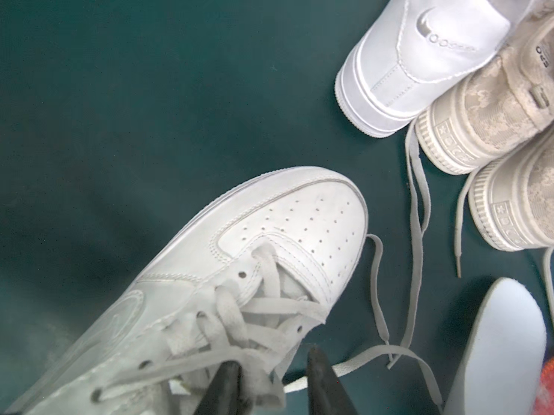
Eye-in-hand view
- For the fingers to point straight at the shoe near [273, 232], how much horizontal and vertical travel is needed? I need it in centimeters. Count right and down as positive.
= [0.3, -1.9]
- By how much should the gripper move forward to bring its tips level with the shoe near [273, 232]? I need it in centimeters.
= 6.3
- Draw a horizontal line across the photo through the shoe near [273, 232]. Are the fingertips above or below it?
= below
